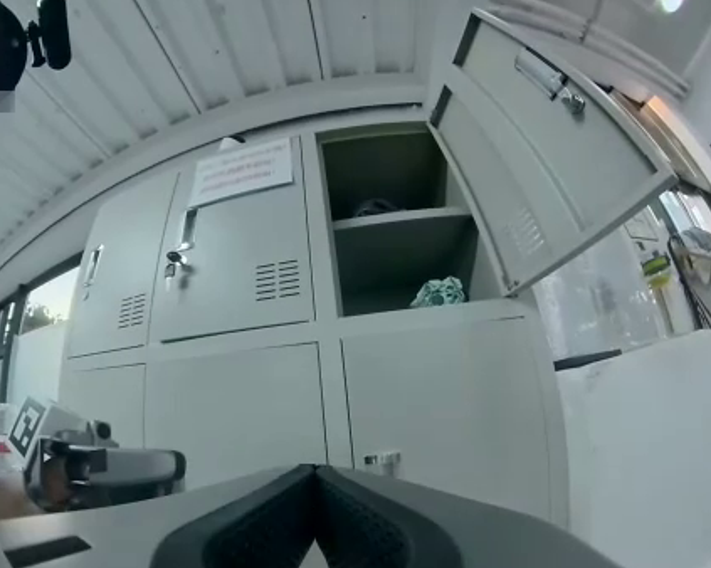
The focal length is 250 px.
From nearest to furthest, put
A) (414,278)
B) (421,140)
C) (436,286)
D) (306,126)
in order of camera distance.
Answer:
(436,286)
(421,140)
(414,278)
(306,126)

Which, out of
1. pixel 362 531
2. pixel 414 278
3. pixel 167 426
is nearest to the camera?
pixel 362 531

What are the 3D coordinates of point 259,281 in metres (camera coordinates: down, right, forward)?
(-0.007, -0.143, 0.368)

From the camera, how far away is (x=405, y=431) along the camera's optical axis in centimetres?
26.9

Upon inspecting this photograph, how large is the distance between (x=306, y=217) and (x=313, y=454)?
356 millimetres

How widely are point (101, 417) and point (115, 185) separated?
175.1 centimetres

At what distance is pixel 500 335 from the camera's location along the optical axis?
322 mm

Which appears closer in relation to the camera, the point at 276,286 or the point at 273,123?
the point at 276,286

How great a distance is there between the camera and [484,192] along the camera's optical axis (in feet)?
1.339

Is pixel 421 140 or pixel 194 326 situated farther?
pixel 421 140

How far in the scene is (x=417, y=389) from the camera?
0.960ft

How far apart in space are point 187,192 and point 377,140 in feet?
1.387

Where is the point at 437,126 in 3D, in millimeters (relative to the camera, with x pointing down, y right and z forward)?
(-340, 179, 521)

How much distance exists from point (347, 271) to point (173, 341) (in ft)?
1.300

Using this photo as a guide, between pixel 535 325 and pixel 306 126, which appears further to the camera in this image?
pixel 306 126

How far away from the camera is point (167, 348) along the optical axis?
1.058 feet

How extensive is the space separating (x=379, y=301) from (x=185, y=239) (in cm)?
50.9

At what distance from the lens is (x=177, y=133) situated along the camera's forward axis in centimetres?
122.2

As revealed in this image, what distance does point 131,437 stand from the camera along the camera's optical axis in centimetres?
25.5

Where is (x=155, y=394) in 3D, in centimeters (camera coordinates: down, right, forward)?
(15.6, -30.3, 28.9)

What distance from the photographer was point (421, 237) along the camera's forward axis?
1.739ft

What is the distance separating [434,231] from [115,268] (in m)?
0.667

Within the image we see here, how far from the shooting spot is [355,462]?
9.90 inches
